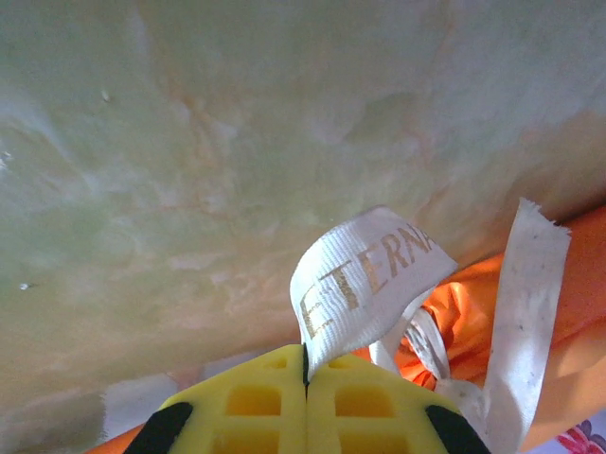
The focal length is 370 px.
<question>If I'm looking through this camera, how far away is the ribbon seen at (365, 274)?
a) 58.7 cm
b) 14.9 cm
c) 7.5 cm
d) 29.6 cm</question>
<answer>c)</answer>
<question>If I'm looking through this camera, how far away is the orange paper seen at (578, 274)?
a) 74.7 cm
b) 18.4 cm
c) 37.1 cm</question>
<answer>b)</answer>
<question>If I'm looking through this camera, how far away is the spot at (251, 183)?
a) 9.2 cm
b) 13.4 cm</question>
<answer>a)</answer>
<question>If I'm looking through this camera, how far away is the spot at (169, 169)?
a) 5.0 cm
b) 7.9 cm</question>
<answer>b)</answer>
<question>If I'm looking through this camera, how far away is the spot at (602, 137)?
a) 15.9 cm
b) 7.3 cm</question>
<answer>a)</answer>
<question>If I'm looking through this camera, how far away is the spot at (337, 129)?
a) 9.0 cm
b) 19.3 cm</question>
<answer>a)</answer>
